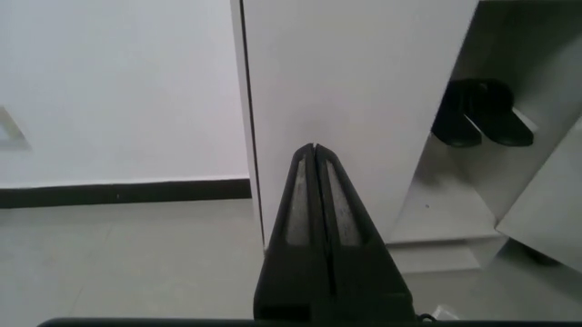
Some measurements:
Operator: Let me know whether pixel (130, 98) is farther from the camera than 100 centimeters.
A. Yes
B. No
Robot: B. No
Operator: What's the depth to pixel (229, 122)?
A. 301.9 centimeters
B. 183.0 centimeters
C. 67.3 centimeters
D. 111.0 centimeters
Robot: C. 67.3 centimeters
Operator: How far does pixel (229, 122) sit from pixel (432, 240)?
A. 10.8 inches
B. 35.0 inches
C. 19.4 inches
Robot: C. 19.4 inches
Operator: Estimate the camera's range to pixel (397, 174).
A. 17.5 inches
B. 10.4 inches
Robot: A. 17.5 inches
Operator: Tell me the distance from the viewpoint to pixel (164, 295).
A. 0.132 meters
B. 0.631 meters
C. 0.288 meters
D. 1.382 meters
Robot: B. 0.631 meters
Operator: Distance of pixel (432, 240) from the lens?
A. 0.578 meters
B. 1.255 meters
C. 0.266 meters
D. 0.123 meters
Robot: A. 0.578 meters
